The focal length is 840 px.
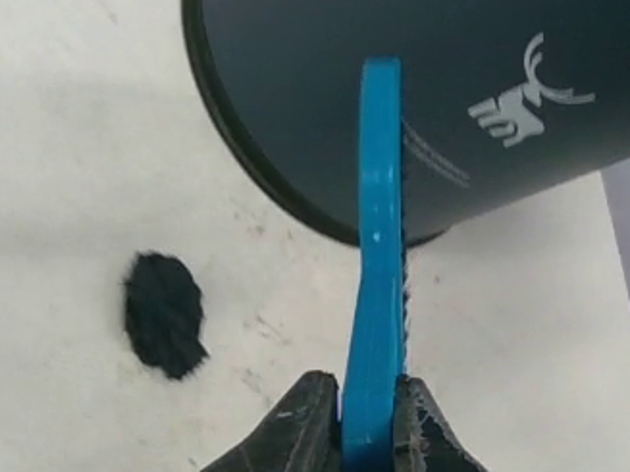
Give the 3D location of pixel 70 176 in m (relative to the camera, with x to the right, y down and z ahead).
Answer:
(-0.108, -0.026, 0.387)

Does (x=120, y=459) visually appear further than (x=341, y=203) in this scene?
No

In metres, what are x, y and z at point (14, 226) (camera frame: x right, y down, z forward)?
(-0.125, -0.003, 0.366)

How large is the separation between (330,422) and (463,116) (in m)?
0.256

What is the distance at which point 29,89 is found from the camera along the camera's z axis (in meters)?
0.386

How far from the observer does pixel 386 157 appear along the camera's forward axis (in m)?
0.194

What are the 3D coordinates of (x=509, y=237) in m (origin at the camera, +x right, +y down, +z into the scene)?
(0.137, 0.002, 0.573)

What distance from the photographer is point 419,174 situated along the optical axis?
1.323 ft

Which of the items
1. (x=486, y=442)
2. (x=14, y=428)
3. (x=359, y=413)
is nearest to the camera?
(x=359, y=413)

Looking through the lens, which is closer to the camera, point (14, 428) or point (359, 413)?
point (359, 413)

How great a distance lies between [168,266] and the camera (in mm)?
401

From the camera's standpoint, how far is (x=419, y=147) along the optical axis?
1.268ft

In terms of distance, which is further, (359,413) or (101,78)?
(101,78)

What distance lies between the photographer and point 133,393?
1.238 ft

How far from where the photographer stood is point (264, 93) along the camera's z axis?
416 mm

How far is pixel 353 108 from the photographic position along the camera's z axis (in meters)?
0.387

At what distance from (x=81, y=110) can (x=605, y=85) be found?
233 mm

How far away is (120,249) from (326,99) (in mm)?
117

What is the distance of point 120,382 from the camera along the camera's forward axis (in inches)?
14.75

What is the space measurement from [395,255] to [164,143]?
0.864 ft

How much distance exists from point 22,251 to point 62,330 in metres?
0.037

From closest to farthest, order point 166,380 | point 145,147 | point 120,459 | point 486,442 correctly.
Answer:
point 120,459
point 166,380
point 145,147
point 486,442

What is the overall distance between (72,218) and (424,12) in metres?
0.177
